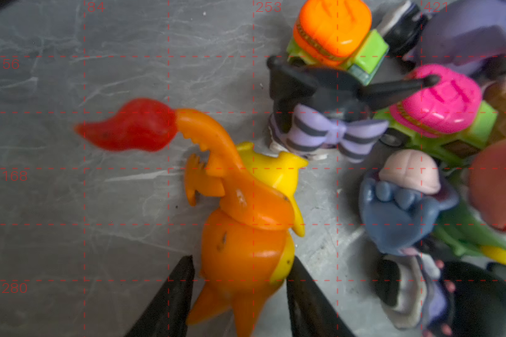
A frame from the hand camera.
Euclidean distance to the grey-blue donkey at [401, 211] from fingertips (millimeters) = 74
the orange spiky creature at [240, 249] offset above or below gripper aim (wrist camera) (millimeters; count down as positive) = -26
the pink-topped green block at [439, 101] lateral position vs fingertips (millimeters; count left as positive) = -85
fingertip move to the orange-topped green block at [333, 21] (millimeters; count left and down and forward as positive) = [-41, -93, 39]
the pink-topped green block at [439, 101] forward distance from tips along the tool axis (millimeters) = 25
